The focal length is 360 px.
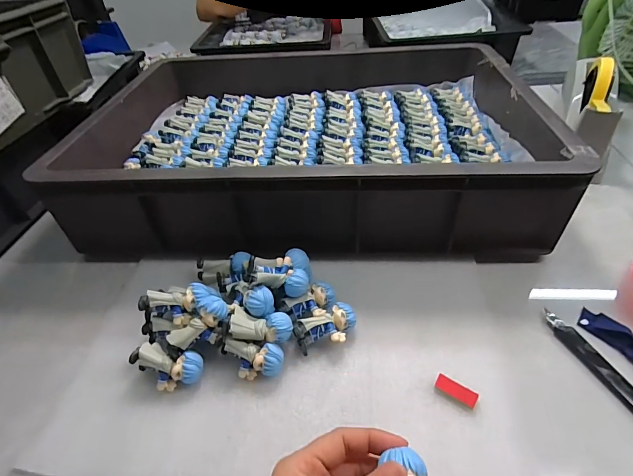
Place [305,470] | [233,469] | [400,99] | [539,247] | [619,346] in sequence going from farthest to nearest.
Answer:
[400,99] > [539,247] > [619,346] > [233,469] > [305,470]

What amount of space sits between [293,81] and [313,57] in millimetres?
53

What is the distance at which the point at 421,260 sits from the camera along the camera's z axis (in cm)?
44.9

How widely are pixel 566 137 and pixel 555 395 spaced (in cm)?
25.8

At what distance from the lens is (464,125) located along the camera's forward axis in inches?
21.72

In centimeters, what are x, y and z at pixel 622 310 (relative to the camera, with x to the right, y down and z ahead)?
(32.0, 7.6, 38.1)

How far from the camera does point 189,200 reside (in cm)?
40.6

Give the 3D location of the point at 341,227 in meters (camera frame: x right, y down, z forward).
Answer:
(0.032, -0.014, 0.464)

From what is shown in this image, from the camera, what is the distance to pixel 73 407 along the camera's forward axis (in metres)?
0.330

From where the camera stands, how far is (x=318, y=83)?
2.171 ft

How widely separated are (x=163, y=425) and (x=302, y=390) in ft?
0.403

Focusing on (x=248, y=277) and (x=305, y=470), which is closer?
(x=305, y=470)

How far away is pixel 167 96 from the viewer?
2.183 feet

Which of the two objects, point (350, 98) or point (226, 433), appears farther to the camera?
point (350, 98)

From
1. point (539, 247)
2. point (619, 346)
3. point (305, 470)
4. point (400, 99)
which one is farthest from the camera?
point (400, 99)

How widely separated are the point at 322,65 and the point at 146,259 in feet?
1.451

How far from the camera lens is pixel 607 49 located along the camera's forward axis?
2.181ft

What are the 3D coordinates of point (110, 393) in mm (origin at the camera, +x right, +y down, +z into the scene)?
(-190, 142, 334)

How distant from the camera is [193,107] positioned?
658 mm

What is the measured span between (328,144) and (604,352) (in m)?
0.392

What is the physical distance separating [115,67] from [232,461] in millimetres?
852

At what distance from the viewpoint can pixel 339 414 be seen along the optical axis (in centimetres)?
30.7
